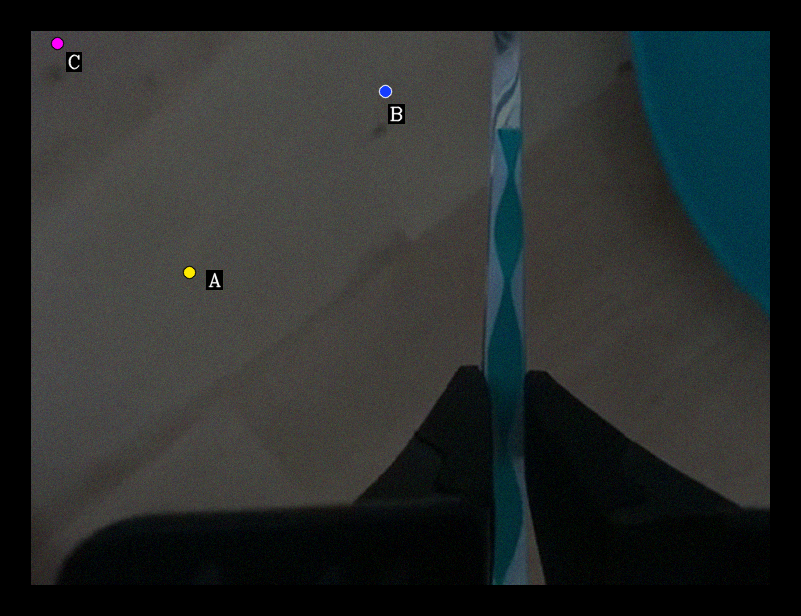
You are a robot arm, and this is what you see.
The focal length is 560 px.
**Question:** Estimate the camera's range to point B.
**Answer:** approximately 18.7 cm

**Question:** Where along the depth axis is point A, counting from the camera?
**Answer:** approximately 20.8 cm

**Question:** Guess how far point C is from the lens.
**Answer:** approximately 20.5 cm

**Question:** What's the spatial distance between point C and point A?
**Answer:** approximately 9.0 cm

